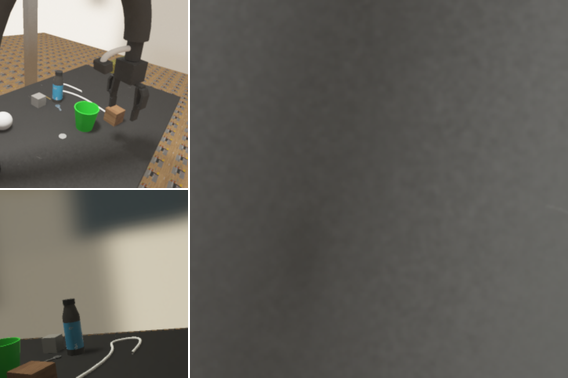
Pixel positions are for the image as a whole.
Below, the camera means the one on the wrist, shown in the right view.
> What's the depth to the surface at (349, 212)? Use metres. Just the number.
0.269
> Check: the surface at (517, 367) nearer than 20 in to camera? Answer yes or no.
Yes
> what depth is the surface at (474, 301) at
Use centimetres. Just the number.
27.2
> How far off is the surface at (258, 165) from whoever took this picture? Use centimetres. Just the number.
26.9
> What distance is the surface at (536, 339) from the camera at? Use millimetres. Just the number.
273
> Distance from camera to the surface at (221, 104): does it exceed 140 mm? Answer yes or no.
Yes
